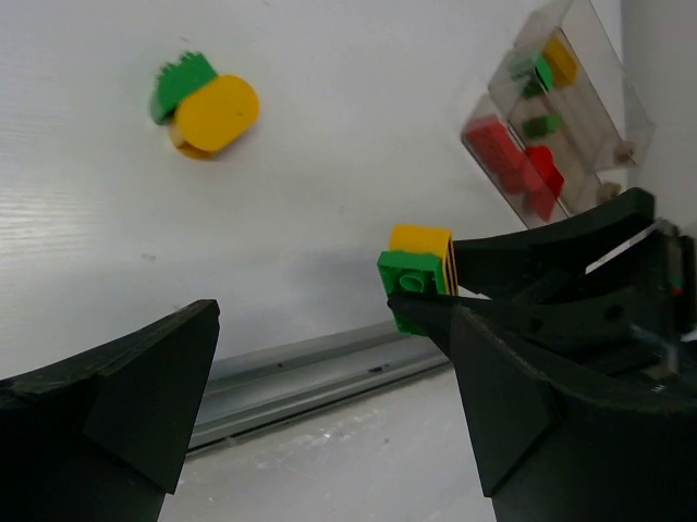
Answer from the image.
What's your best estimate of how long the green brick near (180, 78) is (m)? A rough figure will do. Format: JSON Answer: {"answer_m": 0.05}
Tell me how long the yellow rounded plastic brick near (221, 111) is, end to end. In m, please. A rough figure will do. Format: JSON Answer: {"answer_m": 0.07}
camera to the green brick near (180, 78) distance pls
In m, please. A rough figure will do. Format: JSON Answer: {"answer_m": 0.28}
